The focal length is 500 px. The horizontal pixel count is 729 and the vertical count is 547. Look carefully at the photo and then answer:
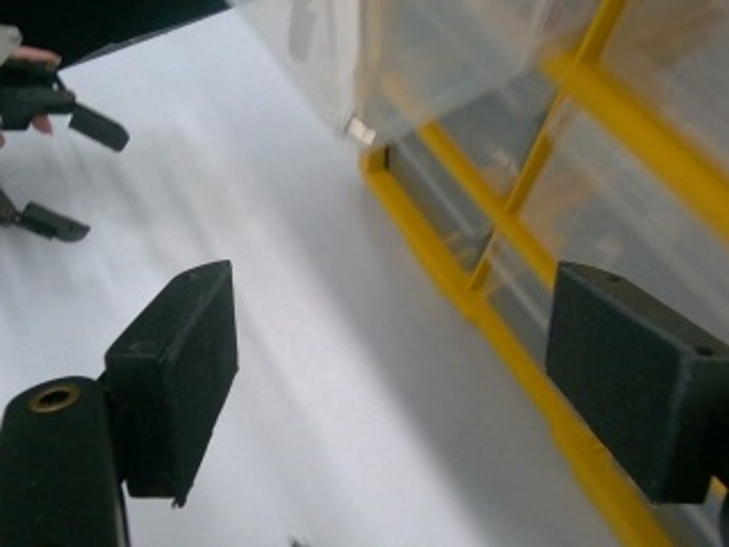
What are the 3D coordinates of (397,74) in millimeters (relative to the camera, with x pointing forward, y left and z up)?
(141, -9, 57)

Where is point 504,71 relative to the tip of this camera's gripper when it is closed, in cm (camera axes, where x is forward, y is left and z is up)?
(5.4, -4.2, 7.4)

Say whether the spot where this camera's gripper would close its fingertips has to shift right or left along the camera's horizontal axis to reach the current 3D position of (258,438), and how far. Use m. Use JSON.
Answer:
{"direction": "left", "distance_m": 0.075}

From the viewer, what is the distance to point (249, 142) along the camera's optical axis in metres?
0.43

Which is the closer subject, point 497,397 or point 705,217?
point 705,217

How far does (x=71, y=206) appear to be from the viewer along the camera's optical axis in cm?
40.2

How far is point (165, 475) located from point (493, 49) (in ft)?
0.48

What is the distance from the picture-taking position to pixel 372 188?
0.40 metres

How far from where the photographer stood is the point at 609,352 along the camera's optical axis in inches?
3.38

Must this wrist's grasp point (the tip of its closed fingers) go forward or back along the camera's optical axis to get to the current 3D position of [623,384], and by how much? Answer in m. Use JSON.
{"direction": "back", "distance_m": 0.030}

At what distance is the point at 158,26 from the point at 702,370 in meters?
1.51

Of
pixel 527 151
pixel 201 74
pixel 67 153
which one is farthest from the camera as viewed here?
pixel 201 74

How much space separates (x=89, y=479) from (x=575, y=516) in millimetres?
323

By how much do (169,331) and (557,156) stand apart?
182 millimetres

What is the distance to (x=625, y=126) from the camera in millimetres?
166

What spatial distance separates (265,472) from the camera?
0.32 m

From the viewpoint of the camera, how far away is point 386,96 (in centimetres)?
14.6

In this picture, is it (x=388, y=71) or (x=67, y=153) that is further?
(x=67, y=153)

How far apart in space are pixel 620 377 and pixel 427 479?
10.10 inches

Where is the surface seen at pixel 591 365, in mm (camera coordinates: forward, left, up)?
(91, -41, -17)

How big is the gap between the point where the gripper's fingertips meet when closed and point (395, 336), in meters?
0.25

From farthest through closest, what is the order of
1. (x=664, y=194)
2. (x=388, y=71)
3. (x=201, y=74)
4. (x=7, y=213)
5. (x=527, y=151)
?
(x=201, y=74), (x=7, y=213), (x=527, y=151), (x=664, y=194), (x=388, y=71)

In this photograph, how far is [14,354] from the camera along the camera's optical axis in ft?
1.14

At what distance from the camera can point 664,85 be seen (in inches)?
6.08

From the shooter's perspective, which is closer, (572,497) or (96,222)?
(572,497)

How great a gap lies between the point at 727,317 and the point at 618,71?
0.296 ft

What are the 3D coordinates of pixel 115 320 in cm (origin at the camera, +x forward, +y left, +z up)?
(35.9, 18.5, -3.5)
